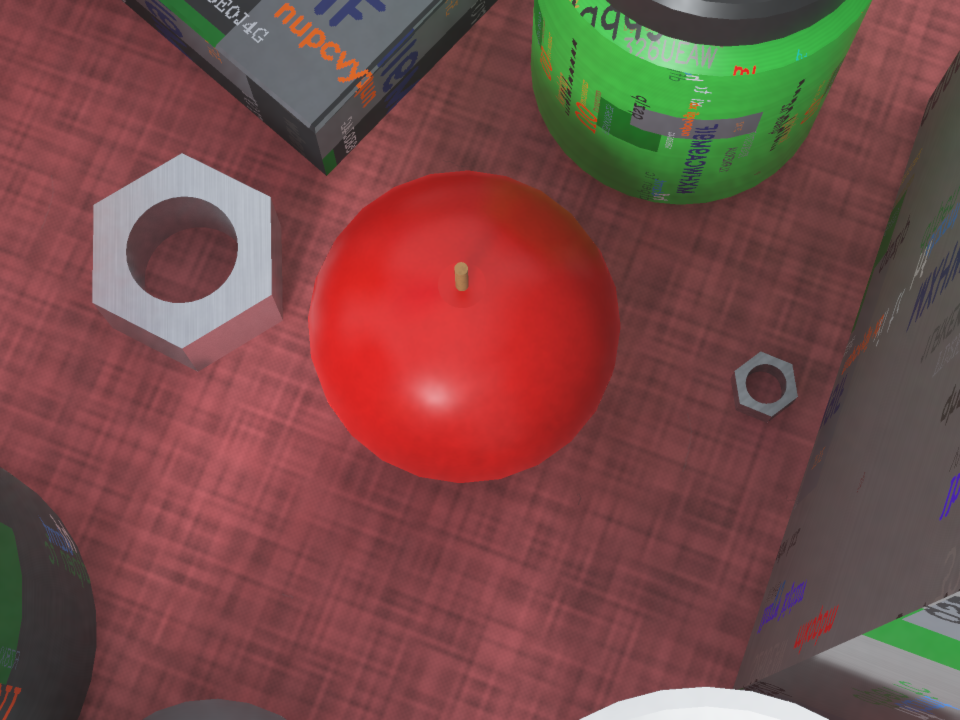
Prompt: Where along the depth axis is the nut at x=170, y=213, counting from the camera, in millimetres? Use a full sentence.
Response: The nut at x=170, y=213 lies at roughly 375 mm from the camera.

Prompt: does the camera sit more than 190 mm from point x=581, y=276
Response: Yes

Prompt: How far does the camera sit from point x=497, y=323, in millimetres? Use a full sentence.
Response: The camera is separated from point x=497, y=323 by 320 mm.

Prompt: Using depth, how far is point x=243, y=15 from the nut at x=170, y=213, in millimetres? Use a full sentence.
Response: In the real scene, point x=243, y=15 and the nut at x=170, y=213 are separated by 47 mm, point to point.

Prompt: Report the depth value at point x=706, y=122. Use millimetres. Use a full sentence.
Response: Seen from the camera, point x=706, y=122 lies at a depth of 335 mm.

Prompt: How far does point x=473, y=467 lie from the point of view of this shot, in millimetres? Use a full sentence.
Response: Measured from the camera, point x=473, y=467 is 334 mm away.

